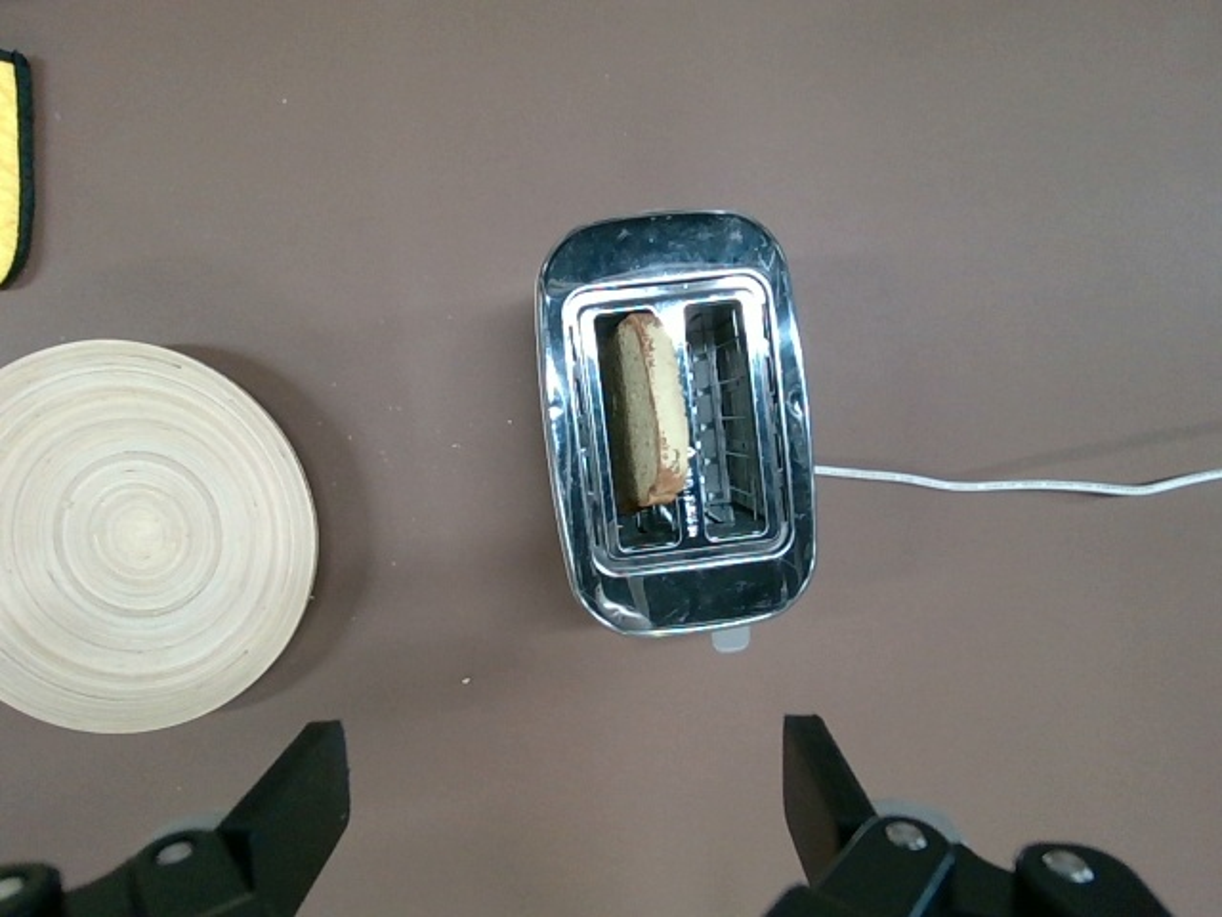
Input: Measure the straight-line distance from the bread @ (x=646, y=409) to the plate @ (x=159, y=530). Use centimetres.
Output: ~43.1 cm
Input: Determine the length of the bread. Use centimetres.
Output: I'd put the bread at 11.0 cm.
